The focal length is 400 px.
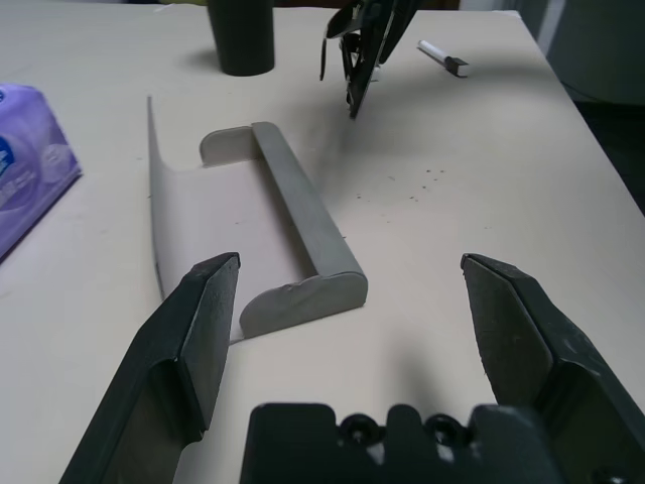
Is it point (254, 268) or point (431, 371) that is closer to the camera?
point (431, 371)

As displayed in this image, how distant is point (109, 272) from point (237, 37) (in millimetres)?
322

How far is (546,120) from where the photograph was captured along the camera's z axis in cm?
33.7

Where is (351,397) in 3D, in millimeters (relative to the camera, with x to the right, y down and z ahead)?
(11, 60, 154)

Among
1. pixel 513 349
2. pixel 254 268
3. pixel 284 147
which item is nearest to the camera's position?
pixel 513 349

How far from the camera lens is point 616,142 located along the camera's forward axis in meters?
1.90

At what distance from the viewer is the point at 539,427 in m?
0.06

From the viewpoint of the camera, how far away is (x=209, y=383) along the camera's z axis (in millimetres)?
91

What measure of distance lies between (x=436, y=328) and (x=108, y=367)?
143mm

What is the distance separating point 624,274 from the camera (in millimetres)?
199

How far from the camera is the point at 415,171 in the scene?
0.918 ft

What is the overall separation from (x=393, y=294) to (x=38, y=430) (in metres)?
0.15

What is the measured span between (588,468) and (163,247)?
203 mm

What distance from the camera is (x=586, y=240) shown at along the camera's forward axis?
8.65 inches

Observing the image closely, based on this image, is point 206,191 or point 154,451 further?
point 206,191

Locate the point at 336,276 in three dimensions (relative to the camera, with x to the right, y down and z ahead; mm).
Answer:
(6, 14, 170)

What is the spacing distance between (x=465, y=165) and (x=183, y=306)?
246 mm

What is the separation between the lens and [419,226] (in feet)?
0.77

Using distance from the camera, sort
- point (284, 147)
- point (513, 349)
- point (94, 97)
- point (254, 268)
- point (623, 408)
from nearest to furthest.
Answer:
1. point (623, 408)
2. point (513, 349)
3. point (254, 268)
4. point (284, 147)
5. point (94, 97)

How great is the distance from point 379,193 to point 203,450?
18.0cm

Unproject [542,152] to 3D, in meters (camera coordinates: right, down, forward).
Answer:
(0.165, -0.068, 0.295)

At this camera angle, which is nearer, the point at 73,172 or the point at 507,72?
the point at 73,172

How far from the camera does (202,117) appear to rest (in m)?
0.37
